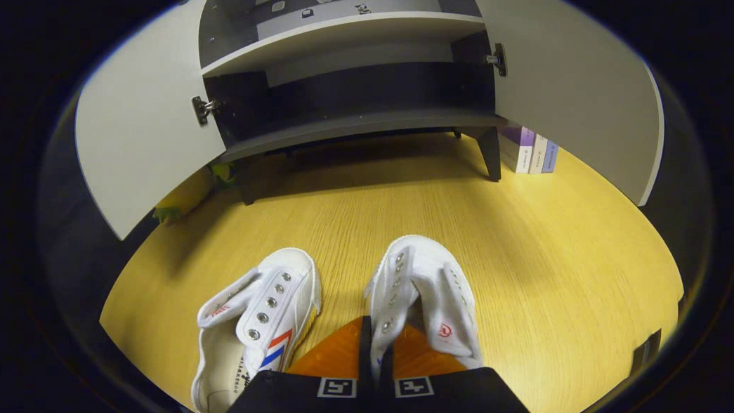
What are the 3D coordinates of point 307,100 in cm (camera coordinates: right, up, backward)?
(-15.9, 32.2, -53.0)

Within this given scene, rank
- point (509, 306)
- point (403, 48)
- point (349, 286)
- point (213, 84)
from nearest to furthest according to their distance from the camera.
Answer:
point (509, 306) → point (349, 286) → point (213, 84) → point (403, 48)

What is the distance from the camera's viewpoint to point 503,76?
21.4 cm

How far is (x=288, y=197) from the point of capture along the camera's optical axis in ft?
1.32

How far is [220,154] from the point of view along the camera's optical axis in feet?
1.07

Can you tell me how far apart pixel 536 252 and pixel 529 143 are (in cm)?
24.4

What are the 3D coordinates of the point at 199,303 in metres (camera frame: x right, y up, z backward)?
(-0.225, -0.142, -0.212)

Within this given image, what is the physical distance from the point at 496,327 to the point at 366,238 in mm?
189

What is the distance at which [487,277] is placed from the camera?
0.20 meters

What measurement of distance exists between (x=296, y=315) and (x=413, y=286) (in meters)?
0.10

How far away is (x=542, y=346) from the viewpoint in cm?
11.5

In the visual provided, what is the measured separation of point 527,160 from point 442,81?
0.32m

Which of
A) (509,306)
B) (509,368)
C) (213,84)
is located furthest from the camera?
(213,84)

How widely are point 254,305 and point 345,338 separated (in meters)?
0.08

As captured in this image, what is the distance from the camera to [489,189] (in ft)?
1.07

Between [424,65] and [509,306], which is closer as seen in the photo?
[509,306]

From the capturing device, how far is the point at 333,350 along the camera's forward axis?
9.4 centimetres

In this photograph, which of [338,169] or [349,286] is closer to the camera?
[349,286]

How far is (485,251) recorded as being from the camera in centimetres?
22.6

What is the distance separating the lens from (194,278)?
9.95 inches

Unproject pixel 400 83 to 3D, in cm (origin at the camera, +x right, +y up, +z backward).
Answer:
(8.3, 35.9, -49.4)

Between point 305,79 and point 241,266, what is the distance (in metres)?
0.53
